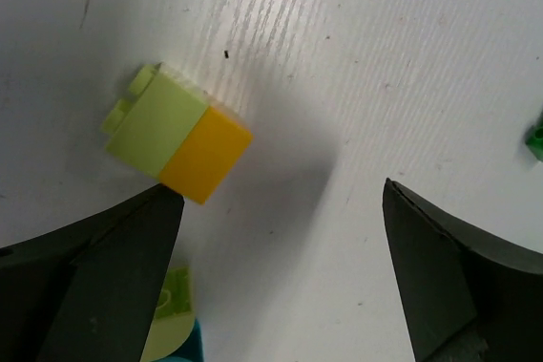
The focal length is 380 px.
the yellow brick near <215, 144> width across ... 1.9 cm
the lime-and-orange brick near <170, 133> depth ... 12.5 cm
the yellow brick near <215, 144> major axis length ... 3.2 cm
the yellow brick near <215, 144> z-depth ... 13.0 cm
